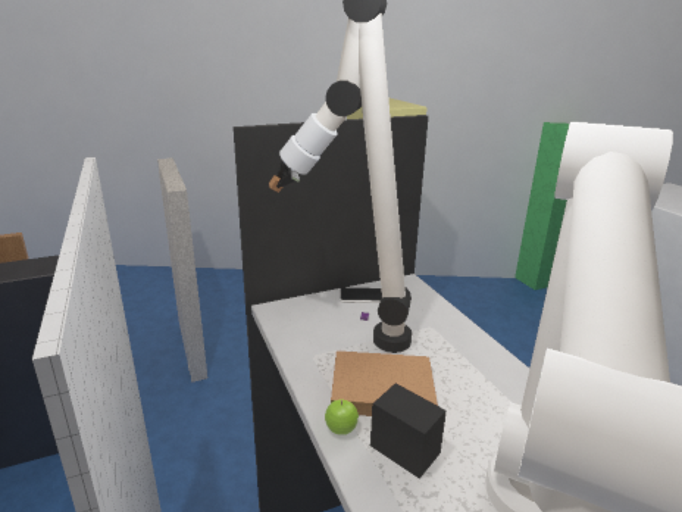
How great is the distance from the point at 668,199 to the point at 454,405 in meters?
1.507

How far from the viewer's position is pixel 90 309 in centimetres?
60.2

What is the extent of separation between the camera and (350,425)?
86.6 centimetres

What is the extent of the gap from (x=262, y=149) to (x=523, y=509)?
88.1cm

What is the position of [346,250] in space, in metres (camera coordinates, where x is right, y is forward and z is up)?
(0.014, 1.356, 0.016)

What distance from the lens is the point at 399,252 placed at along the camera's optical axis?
103.5 centimetres

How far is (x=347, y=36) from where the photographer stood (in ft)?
2.850

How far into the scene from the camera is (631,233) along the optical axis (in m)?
0.502

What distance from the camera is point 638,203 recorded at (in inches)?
21.37

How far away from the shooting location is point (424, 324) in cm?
122.4

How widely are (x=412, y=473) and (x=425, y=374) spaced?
0.223 metres

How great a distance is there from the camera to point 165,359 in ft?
8.317

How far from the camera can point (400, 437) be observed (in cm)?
80.8

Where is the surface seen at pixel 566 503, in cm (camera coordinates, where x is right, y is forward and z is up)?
(17.2, 37.9, -18.8)

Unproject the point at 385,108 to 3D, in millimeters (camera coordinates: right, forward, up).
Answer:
(87, 911, 288)
